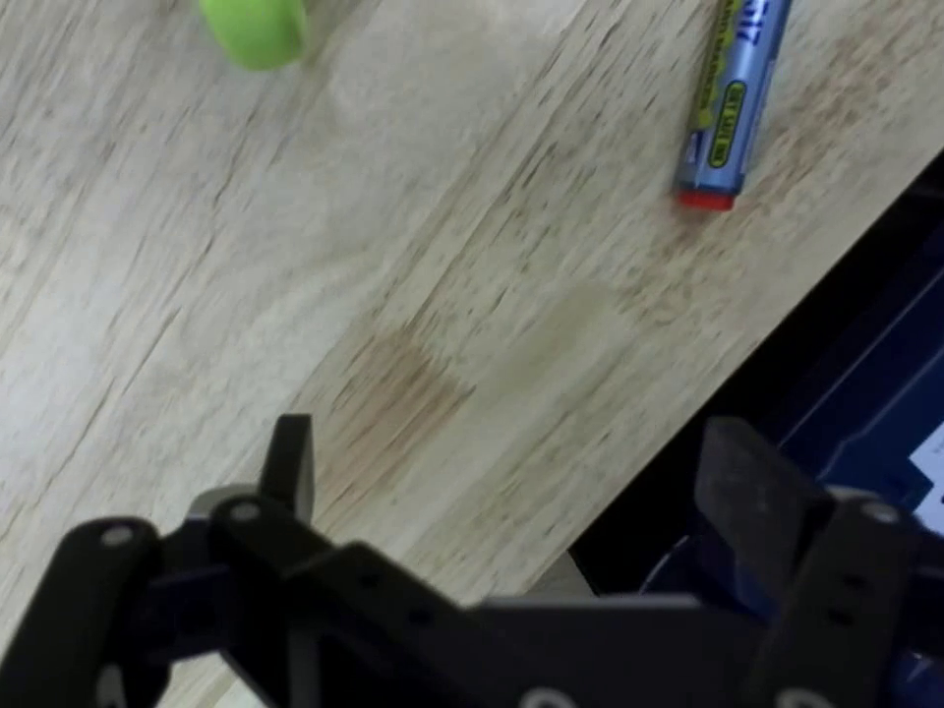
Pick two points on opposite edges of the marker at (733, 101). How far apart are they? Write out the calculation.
Physical size ≈ 2.0 cm
Edges: (695, 92), (762, 109)
Size in pixels = √((762 - 695)² + (109 - 92)²) = 69 px
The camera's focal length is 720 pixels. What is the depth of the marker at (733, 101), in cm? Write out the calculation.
Depth = focal length · physical size / size in pixels = 720 · 2.0 / 69 = 20.9 cm
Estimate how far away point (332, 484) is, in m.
0.28
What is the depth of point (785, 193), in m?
0.24
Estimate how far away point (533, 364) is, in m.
0.26
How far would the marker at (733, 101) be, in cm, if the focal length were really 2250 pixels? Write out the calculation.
Depth = focal length · physical size / size in pixels = 2250 · 2.0 / 69 = 65.2 cm
